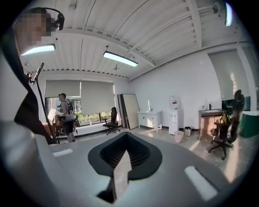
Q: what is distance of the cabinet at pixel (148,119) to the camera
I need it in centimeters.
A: 253 cm
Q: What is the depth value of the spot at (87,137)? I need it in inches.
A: 83 in
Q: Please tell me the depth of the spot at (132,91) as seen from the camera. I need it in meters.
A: 3.95 m
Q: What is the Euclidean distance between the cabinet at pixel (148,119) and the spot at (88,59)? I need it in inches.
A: 134 in
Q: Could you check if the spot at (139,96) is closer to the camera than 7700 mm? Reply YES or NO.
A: YES
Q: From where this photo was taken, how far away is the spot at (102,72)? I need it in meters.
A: 2.84 m
